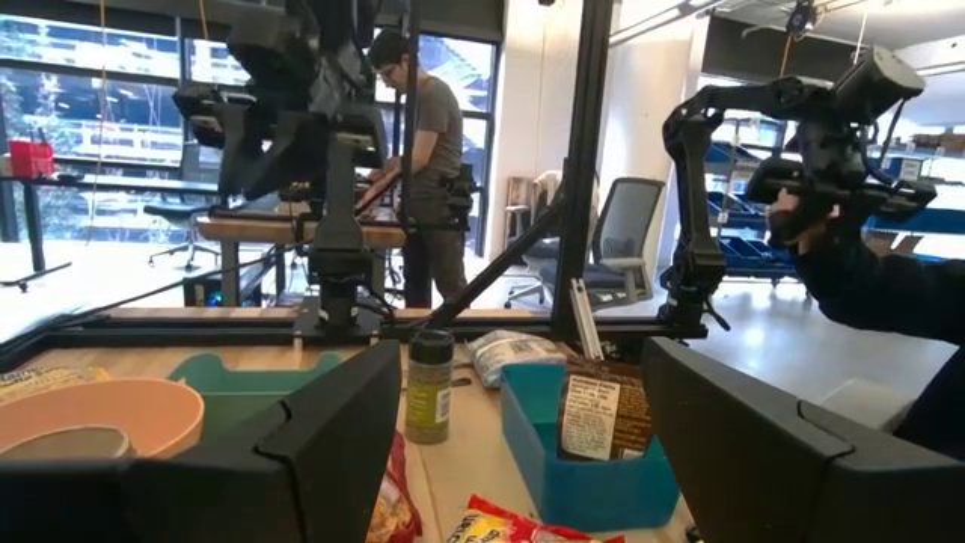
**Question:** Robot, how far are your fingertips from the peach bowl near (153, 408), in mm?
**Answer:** Approximately 417 millimetres.

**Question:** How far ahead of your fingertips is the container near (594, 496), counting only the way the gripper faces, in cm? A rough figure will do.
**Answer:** Looks like 19 centimetres.

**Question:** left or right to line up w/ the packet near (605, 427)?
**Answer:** Confirmed: right.

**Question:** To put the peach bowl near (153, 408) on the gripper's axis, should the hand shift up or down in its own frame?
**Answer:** Move the gripper down.

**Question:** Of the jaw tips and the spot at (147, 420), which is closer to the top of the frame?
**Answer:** The jaw tips are closer to the top edge than the spot at (147, 420).

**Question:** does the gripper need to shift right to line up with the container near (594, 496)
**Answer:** yep

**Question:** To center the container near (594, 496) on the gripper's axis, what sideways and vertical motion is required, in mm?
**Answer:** The gripper should go 72 millimetres right and 228 millimetres down.

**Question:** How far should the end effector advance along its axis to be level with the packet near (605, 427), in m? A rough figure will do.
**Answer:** 0.24 metres in the pointing direction.

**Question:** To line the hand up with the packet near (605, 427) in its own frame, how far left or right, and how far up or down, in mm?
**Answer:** To center the packet near (605, 427) on the tool axis, the gripper moves 86 millimetres right and 196 millimetres down.

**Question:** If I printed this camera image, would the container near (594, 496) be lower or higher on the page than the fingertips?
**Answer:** The container near (594, 496) is lower in the camera image.

